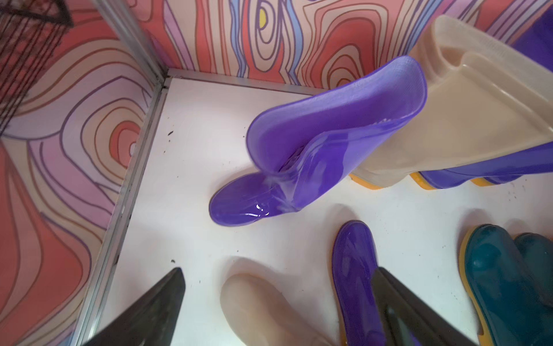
Input: Where would you grab the glossy beige rubber boot at (x=484, y=117), its left or right side, to pull it in toward the middle of the image?
a. right
b. left
Output: b
Input: Using a heat-style depth colormap where near is light and far is dark, would the translucent purple rubber boot at (x=354, y=251) or the glossy beige rubber boot at (x=484, y=117) be the darker patch? Choose the glossy beige rubber boot at (x=484, y=117) or the translucent purple rubber boot at (x=354, y=251).
a. the translucent purple rubber boot
b. the glossy beige rubber boot
Output: a
Input: Is the sign of range_to(the translucent purple rubber boot at (x=354, y=251)) minus range_to(the glossy beige rubber boot at (x=484, y=117)) negative or positive?
a. negative
b. positive
Output: b
Input: After a quarter turn counterclockwise, is the translucent purple rubber boot at (x=354, y=251) below or above the glossy beige rubber boot at (x=484, y=117)?
a. below
b. above
Output: a
